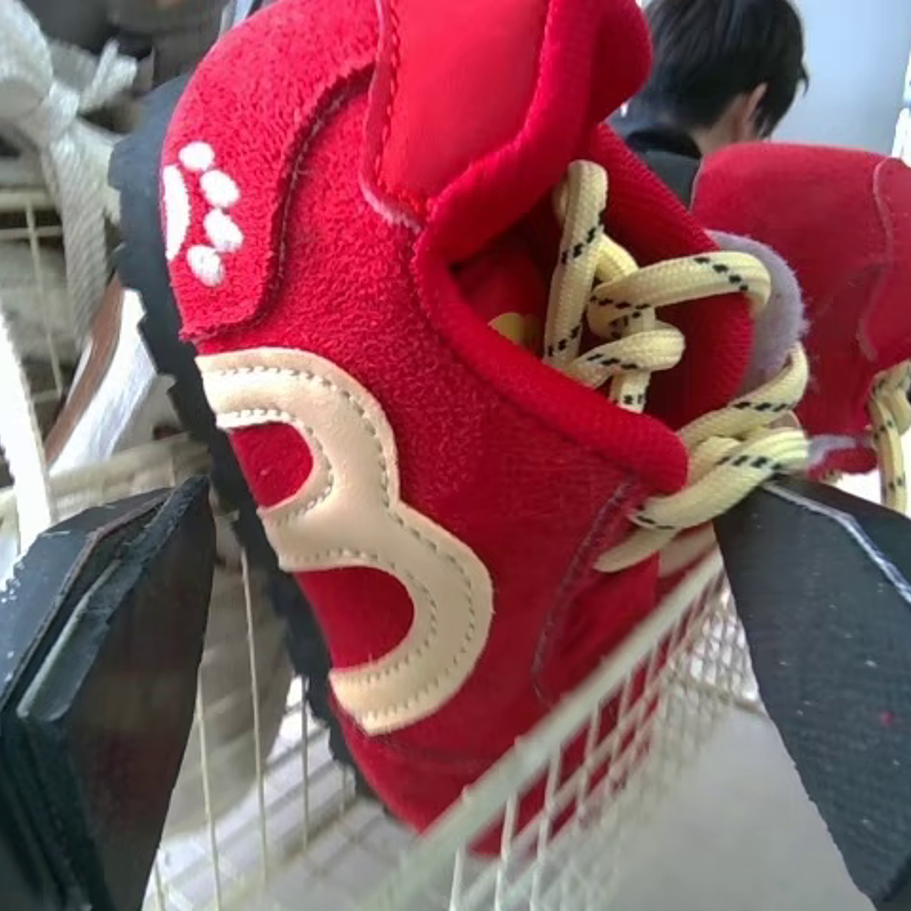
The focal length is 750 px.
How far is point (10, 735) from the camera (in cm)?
5.5
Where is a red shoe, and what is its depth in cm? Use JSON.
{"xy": [363, 162], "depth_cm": 8.3}
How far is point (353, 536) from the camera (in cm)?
9.8
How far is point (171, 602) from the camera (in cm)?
8.1
